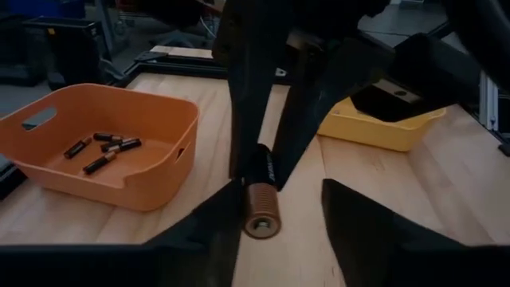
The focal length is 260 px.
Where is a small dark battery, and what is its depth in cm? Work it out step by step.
Location: (84, 143)
Opposite edges: (65, 157), (89, 138)
Apparent span = √((89 - 65)² + (157 - 138)²) = 31 px
Real span ≈ 4.4 cm
Depth = focal length · real span / apparent span = 260 · 4.4 / 31 = 36.9 cm
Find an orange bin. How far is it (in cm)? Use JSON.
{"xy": [135, 183], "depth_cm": 24.9}
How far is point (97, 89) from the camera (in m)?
0.363
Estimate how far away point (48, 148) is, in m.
0.329
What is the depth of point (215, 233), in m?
0.064
